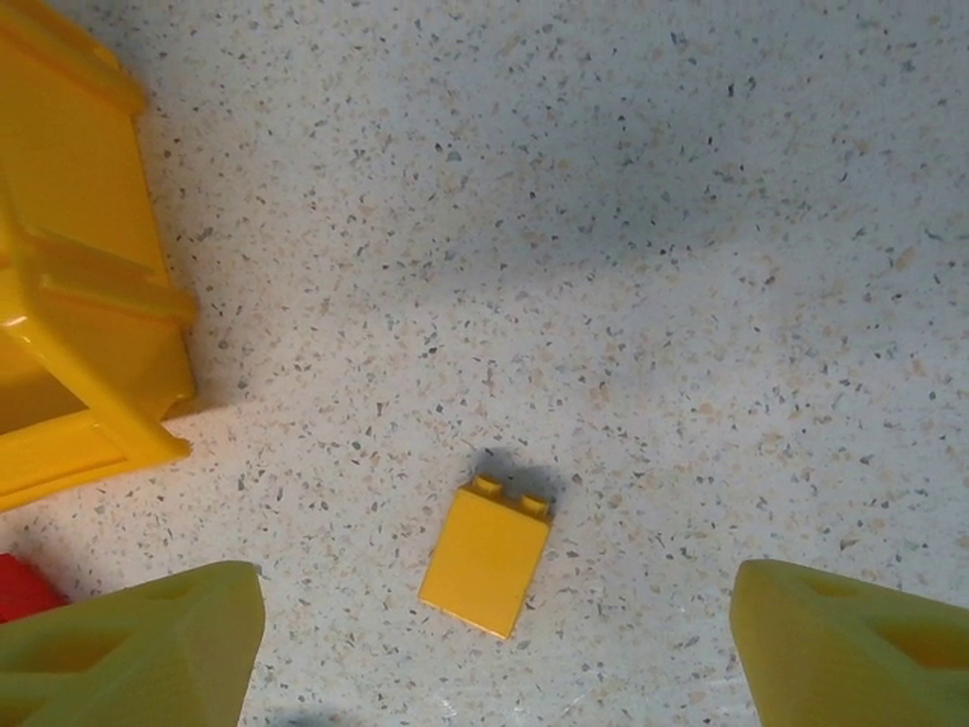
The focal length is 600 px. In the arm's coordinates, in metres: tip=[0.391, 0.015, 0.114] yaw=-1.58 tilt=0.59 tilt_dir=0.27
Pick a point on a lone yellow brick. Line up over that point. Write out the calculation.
Lone yellow brick: pixel (486, 558)
Where the gripper would land: (550, 510)
Error right in the image ≈ -0.020 m
Error up in the image ≈ -0.014 m
Image right, in the arm's axes = (cos(yaw), sin(yaw)) = (cos(-1.58), sin(-1.58)) = (-0.009, -1.000)
Image up, in the arm's axes = (-sin(yaw), cos(yaw)) = (1.000, -0.009)
Move = error right × image right + error up × image up = -0.020 × (-0.009, -1.000) + (-0.014) × (1.000, -0.009) = (-0.014, 0.020) m
New position = tip + move = (0.391, 0.015) + (-0.014, 0.020) = (0.377, 0.035) m
Length of the move = √((-0.014)² + 0.020²) = 0.024 m
Lined up before the move (within 0.02 m)? 0.024 ≥ 0.02, so no
